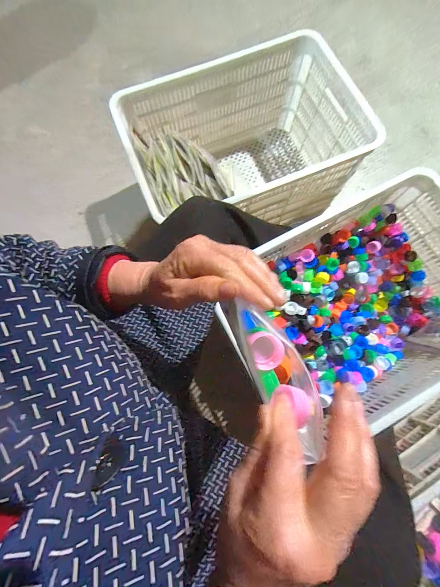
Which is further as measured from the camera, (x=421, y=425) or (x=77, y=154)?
(x=77, y=154)

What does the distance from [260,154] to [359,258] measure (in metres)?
0.523

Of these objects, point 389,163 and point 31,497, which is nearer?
point 31,497

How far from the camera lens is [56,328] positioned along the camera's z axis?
169mm

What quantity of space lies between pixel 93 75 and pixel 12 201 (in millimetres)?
654

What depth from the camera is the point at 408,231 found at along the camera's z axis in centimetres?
70.0

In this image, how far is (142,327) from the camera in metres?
0.438

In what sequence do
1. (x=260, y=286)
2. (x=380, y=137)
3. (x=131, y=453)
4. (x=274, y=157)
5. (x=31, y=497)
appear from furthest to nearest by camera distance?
(x=274, y=157)
(x=380, y=137)
(x=260, y=286)
(x=131, y=453)
(x=31, y=497)

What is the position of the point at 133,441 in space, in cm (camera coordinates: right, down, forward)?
(-5.7, 9.8, 17.4)

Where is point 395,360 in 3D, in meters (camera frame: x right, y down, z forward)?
(0.453, 0.171, 0.668)

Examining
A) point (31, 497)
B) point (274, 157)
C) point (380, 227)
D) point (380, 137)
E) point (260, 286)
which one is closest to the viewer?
point (31, 497)

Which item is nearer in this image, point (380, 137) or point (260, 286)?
point (260, 286)

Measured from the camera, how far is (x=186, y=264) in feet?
0.736

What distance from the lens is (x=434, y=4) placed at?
1.060 meters

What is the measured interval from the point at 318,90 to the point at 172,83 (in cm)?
43.2

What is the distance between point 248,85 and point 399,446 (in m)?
1.041

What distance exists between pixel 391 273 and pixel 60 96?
1391 millimetres

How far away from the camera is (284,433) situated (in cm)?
17.4

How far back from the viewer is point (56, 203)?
3.854 feet

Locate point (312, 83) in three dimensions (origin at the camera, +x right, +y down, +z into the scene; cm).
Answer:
(27.9, -63.5, 75.9)

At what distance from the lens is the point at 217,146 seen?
3.046 feet

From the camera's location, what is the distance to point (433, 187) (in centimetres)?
59.3

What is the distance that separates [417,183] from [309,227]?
31.3 centimetres
